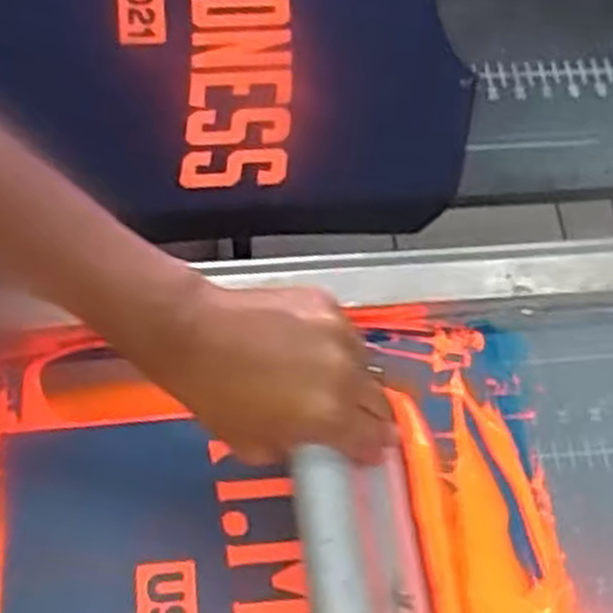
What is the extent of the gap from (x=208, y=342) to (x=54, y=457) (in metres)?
0.16

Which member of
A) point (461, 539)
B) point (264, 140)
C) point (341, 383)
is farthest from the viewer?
point (264, 140)

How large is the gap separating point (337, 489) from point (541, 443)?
0.585ft

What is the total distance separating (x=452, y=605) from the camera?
1.641 feet

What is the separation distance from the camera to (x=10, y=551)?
0.49m

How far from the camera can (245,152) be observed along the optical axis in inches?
23.56

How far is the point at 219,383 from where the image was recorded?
0.42 m

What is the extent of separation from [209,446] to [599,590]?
237 millimetres

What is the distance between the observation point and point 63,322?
1.760ft

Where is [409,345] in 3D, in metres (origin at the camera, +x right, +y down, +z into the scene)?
(0.064, 0.025, 0.561)

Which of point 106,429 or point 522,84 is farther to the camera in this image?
point 522,84

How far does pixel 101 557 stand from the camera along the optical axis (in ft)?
1.64

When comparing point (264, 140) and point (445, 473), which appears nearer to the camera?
point (445, 473)

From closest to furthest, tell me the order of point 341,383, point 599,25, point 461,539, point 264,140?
point 341,383, point 461,539, point 264,140, point 599,25

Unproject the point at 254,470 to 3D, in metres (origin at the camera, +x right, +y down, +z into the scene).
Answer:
(-0.031, 0.096, 0.522)

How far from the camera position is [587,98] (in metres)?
0.65

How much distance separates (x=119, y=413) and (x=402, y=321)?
18.2 centimetres

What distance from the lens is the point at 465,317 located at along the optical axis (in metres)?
0.57

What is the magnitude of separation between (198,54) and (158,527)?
0.33 metres

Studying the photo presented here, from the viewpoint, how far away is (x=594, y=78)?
65.4cm

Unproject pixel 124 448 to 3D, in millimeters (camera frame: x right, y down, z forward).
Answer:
(-107, 83, 523)

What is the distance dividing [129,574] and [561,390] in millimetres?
280

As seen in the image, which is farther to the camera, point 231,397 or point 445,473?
point 445,473
